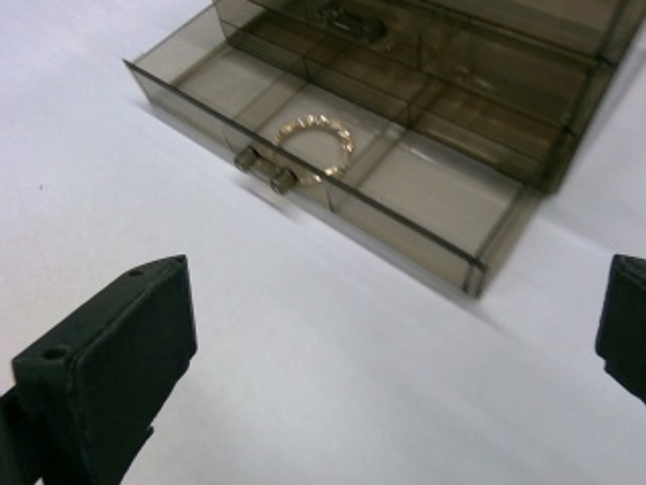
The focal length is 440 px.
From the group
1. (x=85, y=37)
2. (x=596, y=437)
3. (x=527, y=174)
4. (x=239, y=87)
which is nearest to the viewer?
(x=596, y=437)

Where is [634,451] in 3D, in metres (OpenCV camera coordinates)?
(0.108, 0.072, 0.143)

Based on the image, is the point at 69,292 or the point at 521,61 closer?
the point at 521,61

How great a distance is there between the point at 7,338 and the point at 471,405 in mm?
201

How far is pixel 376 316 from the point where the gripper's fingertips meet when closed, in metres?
0.076

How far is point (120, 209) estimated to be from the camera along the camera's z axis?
0.775 ft

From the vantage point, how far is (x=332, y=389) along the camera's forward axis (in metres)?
0.170

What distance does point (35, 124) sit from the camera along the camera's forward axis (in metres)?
0.285

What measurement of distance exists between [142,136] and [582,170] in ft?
0.794

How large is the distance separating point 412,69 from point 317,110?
6.5 centimetres

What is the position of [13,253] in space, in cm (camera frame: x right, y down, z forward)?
(-15.5, 0.6, 23.0)

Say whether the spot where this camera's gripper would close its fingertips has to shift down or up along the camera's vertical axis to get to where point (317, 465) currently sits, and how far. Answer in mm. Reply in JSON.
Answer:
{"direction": "down", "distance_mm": 73}

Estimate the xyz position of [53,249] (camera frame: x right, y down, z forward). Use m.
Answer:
(-0.134, 0.004, 0.228)

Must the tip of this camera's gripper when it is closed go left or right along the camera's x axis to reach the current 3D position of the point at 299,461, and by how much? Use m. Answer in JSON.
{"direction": "left", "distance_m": 0.025}

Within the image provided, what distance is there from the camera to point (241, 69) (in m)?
0.282

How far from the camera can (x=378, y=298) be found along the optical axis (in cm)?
18.8

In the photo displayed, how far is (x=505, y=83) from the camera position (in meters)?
0.177

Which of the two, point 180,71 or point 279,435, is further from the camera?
point 180,71

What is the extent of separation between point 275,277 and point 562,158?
137 millimetres

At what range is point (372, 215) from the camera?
7.25 inches

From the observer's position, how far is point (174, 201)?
234 millimetres

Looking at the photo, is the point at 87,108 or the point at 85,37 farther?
the point at 85,37

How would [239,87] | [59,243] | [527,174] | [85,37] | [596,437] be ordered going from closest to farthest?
[596,437] → [527,174] → [59,243] → [239,87] → [85,37]

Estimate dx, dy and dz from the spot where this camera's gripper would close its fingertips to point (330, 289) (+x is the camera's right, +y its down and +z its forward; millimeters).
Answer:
(-14, 14, 82)

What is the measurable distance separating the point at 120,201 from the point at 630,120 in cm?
27.3

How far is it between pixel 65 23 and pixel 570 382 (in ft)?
1.340

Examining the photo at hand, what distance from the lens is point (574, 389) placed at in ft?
0.513
